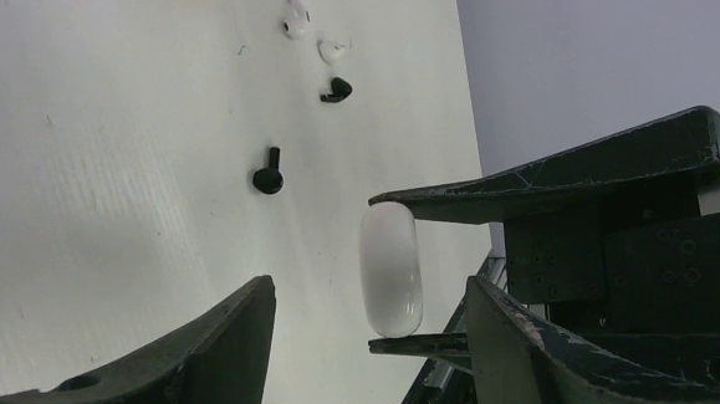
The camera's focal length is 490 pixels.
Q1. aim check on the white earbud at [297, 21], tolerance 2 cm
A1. no

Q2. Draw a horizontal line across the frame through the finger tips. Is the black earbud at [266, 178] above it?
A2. yes

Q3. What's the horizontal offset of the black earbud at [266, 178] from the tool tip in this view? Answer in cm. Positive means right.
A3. -5.9

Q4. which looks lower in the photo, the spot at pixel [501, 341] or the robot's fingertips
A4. the spot at pixel [501, 341]

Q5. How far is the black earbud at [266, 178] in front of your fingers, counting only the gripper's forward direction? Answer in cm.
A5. 11.4

